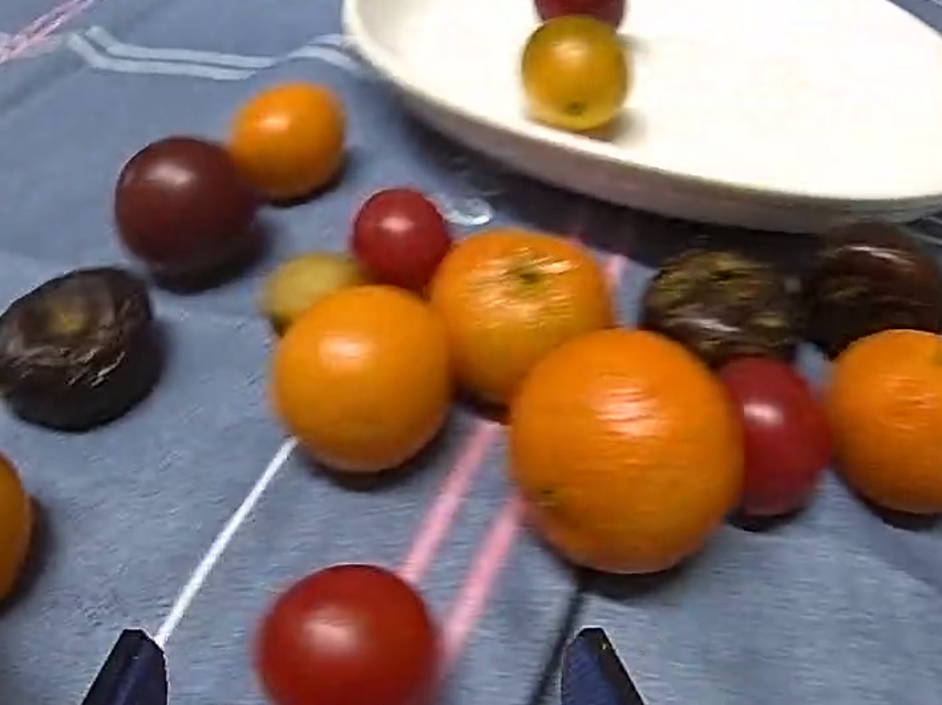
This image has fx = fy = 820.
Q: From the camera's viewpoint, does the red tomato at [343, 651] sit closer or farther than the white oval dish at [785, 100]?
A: closer
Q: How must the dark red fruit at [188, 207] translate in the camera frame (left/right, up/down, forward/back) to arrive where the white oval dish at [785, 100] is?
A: right by 21.3 centimeters, up by 7.1 centimeters and forward by 6.2 centimeters
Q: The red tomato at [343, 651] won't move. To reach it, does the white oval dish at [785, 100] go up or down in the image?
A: down
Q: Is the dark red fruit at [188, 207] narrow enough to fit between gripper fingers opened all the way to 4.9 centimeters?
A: yes
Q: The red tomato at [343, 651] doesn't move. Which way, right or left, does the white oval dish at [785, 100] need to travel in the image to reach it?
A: left
